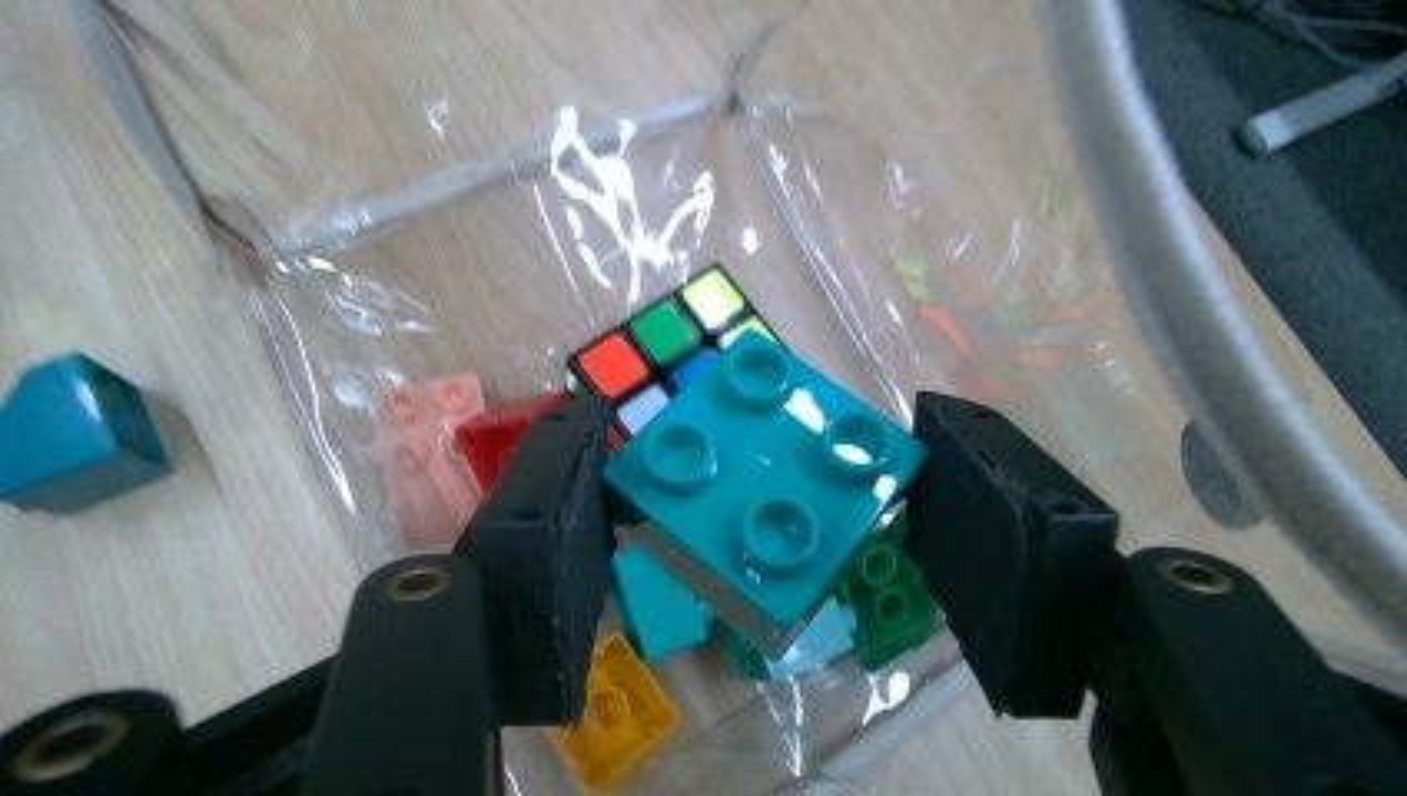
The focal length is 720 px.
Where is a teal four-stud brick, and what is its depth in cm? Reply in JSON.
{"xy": [764, 475], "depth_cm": 9.0}
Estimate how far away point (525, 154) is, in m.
0.27
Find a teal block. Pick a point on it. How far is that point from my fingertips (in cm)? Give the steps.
Where the fingertips would meet: pixel (759, 440), depth ~ 11.2 cm
Teal block: pixel (74, 436), depth ~ 18.7 cm
Forward = object depth - fingertip depth = 18.7 - 11.2 = 7.5 cm
Right of the fingertips ~ -17.2 cm
Down from the fingertips ~ 0.3 cm
Distance = sqrt(forward**2 + right**2 + down**2) = sqrt(7.5**2 + (-17.2)**2 + 0.3**2) = 18.8 cm
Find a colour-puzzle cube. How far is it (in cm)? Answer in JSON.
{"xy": [655, 343], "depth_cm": 20.2}
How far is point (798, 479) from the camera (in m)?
0.09
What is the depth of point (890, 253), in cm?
29.7
